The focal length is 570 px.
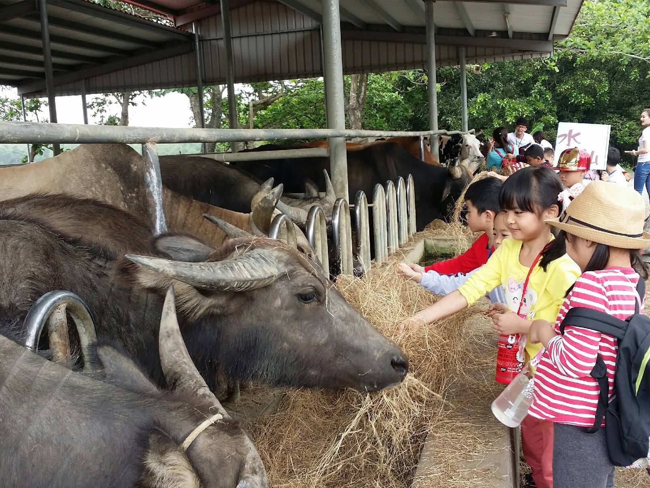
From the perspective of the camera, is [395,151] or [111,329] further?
[395,151]

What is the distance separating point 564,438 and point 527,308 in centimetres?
75

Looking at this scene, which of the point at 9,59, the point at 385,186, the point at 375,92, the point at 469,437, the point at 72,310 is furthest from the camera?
the point at 375,92

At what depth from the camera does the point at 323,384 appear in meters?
2.61

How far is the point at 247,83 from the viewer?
16170mm

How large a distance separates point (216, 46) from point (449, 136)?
6.43 meters

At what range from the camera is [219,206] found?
5.65 metres

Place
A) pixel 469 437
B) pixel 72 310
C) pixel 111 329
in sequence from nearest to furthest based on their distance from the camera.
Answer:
pixel 72 310
pixel 111 329
pixel 469 437

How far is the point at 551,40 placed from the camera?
13.1 metres

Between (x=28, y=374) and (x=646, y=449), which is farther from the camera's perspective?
(x=646, y=449)

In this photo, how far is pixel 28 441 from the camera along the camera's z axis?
1463mm

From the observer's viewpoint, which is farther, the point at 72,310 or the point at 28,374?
the point at 72,310

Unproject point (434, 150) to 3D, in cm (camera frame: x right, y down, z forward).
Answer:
(232, -197, 1204)

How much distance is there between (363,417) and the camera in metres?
2.74

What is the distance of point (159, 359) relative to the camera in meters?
2.39

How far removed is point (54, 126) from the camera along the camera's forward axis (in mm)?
1832

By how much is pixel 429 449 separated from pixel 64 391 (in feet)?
5.89

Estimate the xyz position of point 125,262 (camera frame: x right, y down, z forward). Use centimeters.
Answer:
(-79, 7, 227)

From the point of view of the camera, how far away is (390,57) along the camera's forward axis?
46.8 ft

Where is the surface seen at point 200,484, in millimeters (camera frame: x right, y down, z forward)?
(-318, 617, 1473)

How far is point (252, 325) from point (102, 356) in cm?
75

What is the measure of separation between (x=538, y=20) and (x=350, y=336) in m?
11.0

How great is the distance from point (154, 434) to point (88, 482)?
19 centimetres
